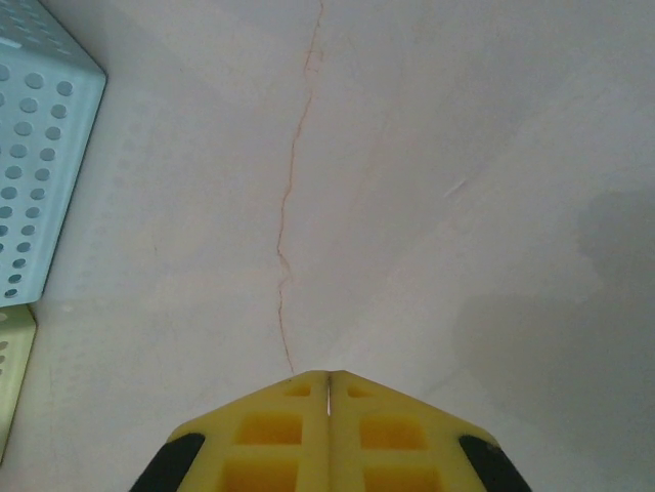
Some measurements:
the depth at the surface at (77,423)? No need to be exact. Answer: 28 centimeters.
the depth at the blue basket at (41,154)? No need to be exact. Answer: 24 centimeters.
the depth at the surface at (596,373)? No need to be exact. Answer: 10 centimeters.
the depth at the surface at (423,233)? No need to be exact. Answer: 13 centimeters.
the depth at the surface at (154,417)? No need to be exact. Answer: 22 centimeters.
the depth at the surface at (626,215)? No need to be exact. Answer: 10 centimeters.
